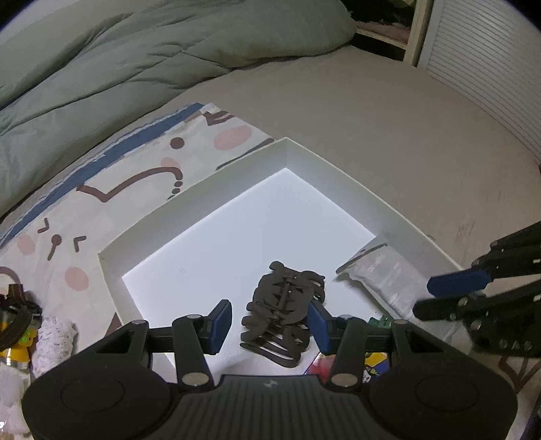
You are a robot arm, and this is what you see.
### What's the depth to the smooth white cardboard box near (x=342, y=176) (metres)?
0.278 metres

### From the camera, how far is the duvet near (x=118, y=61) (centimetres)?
38.7 centimetres

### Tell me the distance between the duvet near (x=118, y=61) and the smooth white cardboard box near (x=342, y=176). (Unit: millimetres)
569 millimetres

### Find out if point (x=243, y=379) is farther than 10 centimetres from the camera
no

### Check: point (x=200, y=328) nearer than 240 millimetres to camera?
yes

